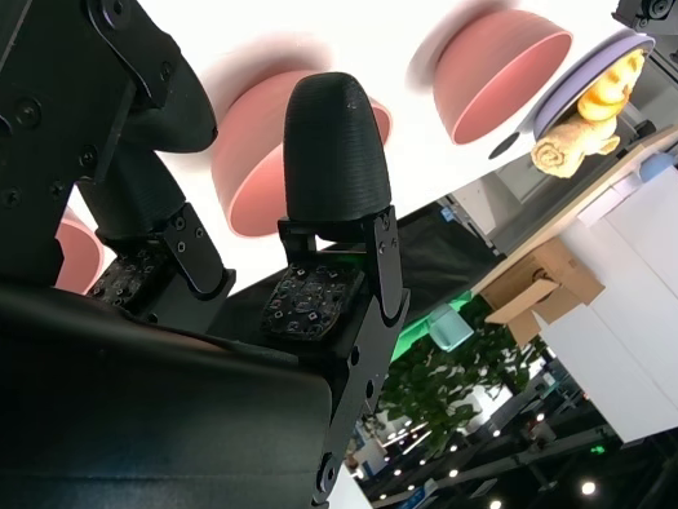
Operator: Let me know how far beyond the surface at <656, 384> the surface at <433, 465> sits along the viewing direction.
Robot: 2.32 metres
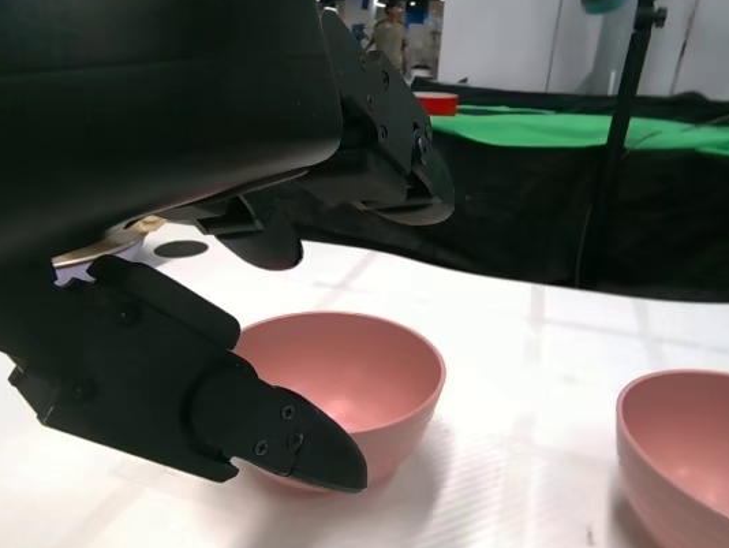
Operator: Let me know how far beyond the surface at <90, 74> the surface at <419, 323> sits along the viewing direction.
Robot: 0.38 metres
